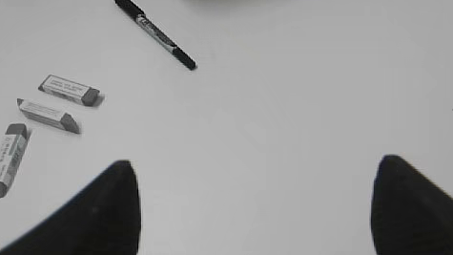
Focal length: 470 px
Operator: If you cut the picture in two and binned the half without the eraser at pixel (79, 94), which half, right or left, did you bin?
A. right
B. left
Robot: A
Operator: If this photo were printed on thin paper, held up to a light and viewed from the back, on which side would the eraser at pixel (79, 94) be: right or left?
A. right
B. left
Robot: A
